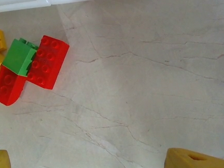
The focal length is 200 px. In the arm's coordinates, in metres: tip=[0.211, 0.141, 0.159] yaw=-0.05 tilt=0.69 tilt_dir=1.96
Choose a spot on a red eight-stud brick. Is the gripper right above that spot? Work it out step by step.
Red eight-stud brick: pixel (49, 61)
Spot straight below the gripper: (129, 133)
Error right in the image ~ -0.094 m
Error up in the image ~ 0.088 m
Image right, in the arm's axes = (cos(yaw), sin(yaw)) = (cos(-0.05), sin(-0.05)) = (0.999, -0.050)
Image up, in the arm's axes = (-sin(yaw), cos(yaw)) = (0.050, 0.999)
Move = error right * image right + error up * image up = -0.094 * (0.999, -0.050) + 0.088 * (0.050, 0.999) = (-0.090, 0.093) m
New position = tip + move = (0.211, 0.141) + (-0.090, 0.093) = (0.121, 0.234) m
Length of the move = sqrt((-0.090)**2 + 0.093**2) = 0.129 m
Lined up (within 0.02 m)? 0.129 >= 0.02, so no
